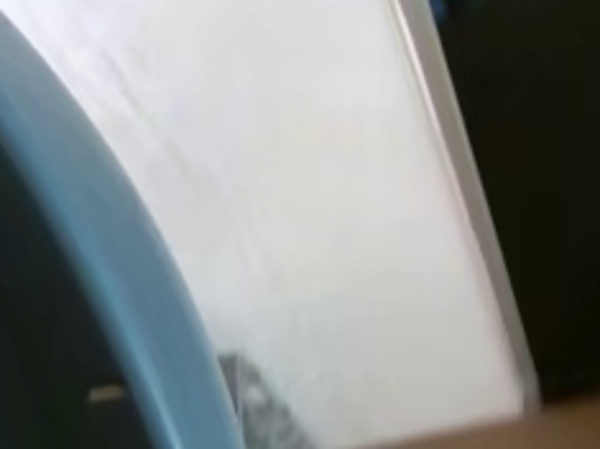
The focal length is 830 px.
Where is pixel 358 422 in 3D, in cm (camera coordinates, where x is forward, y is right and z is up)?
(118.9, 8.2, -28.5)

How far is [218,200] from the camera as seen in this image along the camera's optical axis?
2.541ft

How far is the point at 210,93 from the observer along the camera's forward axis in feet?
2.192

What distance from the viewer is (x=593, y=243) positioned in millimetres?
1388

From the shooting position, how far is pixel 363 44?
65.2 centimetres

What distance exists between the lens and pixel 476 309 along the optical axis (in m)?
0.987

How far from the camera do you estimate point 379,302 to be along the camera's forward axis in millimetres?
945

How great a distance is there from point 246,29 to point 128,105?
11.8cm

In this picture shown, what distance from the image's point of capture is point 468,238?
0.868 metres

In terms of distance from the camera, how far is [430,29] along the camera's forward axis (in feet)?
2.160

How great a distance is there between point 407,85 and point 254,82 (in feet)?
0.415

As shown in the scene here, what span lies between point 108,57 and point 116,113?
0.191 ft

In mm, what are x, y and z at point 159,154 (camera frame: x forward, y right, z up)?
(716, -123, 60)

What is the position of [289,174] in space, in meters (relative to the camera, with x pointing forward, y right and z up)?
(0.757, -0.011, 0.045)

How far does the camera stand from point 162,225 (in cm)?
79.2

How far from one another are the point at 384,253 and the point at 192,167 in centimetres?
24.4

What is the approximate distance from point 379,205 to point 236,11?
268mm
